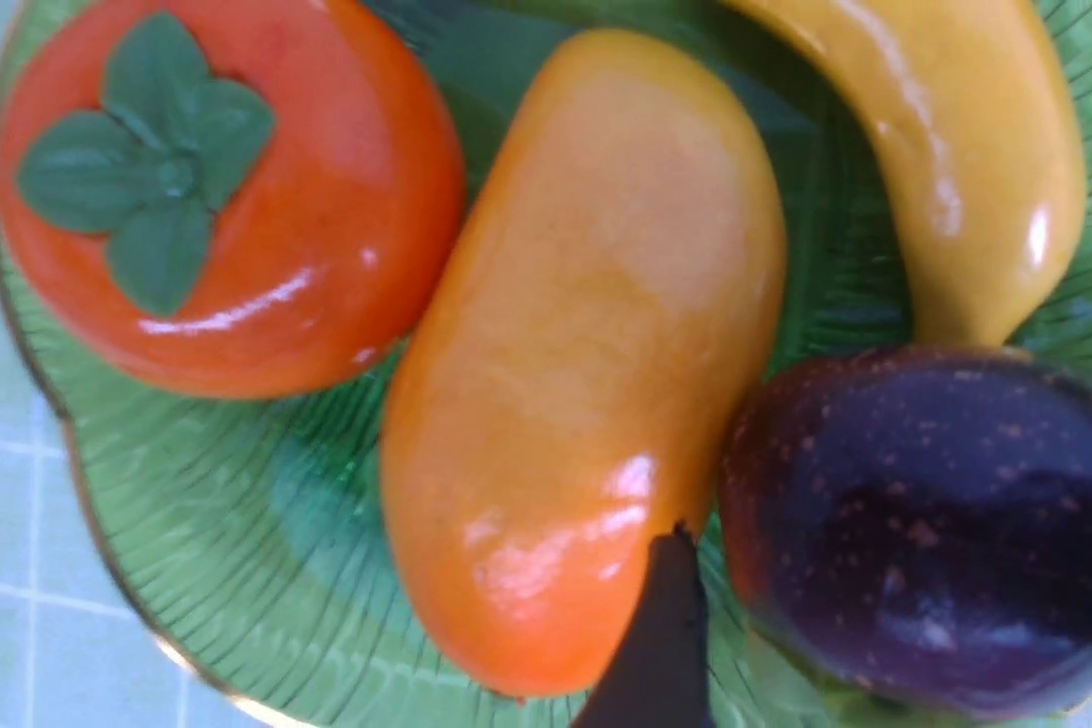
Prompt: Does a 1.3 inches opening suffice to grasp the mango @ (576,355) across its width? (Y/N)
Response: N

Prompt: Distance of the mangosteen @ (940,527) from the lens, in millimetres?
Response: 106 millimetres

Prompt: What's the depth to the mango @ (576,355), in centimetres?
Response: 14 centimetres

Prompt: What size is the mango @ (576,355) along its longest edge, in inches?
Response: 4 inches

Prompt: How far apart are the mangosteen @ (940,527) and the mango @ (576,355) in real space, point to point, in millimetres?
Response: 57 millimetres

